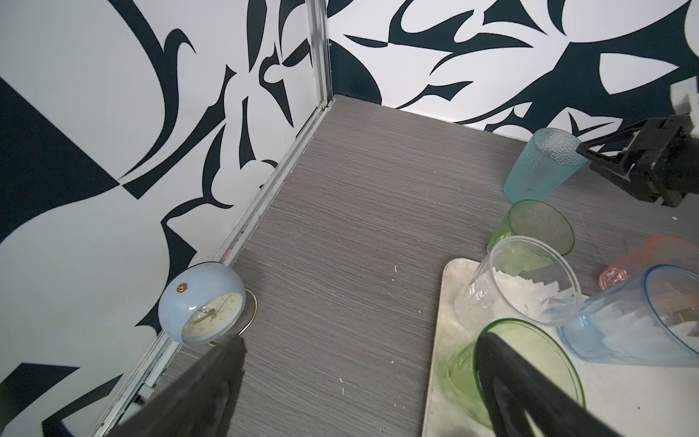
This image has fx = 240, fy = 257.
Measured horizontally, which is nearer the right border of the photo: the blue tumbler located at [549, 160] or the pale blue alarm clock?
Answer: the blue tumbler
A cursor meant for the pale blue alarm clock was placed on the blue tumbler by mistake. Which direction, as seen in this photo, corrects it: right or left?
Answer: left
